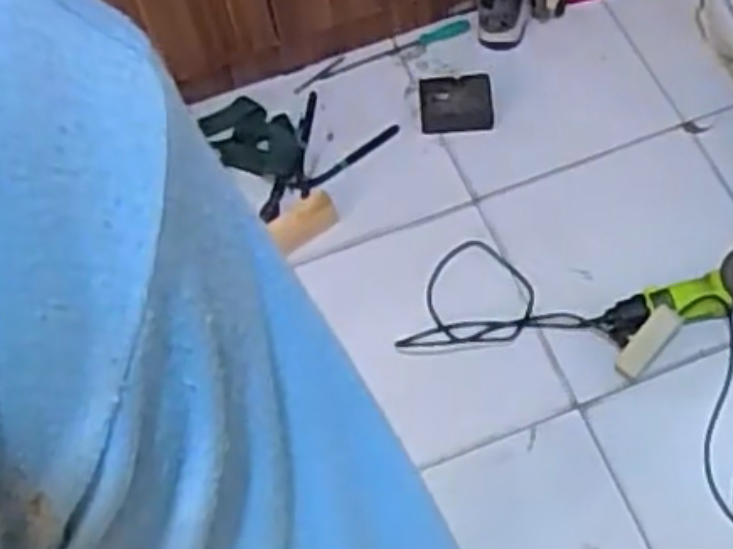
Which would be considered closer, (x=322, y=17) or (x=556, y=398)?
(x=556, y=398)

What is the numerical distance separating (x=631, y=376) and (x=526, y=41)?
63.3 centimetres

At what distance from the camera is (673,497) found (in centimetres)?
138.9

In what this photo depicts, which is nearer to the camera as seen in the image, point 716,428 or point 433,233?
point 716,428

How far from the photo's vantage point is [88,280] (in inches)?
6.93

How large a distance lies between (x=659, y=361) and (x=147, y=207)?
136.4 centimetres

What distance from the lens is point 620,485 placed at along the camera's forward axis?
4.560 ft

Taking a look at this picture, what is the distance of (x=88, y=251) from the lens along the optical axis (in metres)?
0.176

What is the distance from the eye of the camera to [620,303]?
4.829 ft

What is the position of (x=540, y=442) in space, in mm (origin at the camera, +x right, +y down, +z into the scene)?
(249, 241, 1440)

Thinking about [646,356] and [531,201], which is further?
[531,201]

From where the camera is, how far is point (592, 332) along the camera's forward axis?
1.473 m

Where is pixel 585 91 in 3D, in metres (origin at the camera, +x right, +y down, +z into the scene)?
(0.371, -0.310, 1.695)

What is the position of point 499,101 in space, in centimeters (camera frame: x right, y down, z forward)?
(22.4, -29.1, 168.9)

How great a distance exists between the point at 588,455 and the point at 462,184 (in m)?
0.477

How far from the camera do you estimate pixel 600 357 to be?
4.804 feet

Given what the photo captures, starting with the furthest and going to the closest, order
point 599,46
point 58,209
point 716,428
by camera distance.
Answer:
point 599,46 → point 716,428 → point 58,209

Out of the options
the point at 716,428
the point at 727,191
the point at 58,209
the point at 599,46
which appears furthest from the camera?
the point at 599,46

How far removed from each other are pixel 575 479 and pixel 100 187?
1314 mm

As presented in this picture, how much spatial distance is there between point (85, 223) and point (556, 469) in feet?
4.321

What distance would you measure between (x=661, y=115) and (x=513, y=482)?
0.670 m

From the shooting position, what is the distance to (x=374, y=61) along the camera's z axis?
5.697 ft

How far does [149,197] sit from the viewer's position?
18.3cm
